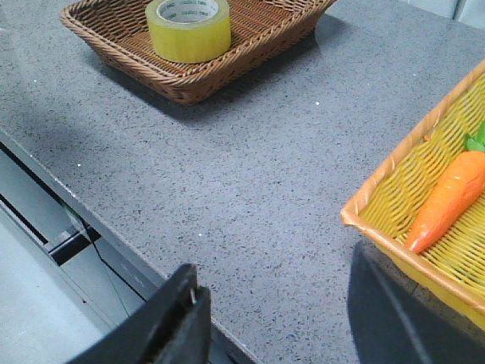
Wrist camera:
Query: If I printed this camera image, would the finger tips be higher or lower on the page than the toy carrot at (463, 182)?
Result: lower
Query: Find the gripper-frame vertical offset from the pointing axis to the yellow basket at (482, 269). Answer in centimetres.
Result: down 13.1
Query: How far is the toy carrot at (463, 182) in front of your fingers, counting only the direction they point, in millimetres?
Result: 264
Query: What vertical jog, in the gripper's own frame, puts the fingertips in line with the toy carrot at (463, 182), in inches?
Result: down 2.7
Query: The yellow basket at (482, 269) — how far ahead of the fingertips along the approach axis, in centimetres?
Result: 21.5
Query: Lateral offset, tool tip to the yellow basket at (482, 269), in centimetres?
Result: right 18.0
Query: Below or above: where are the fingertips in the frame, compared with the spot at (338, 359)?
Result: above
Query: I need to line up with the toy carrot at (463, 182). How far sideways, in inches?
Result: right 6.9
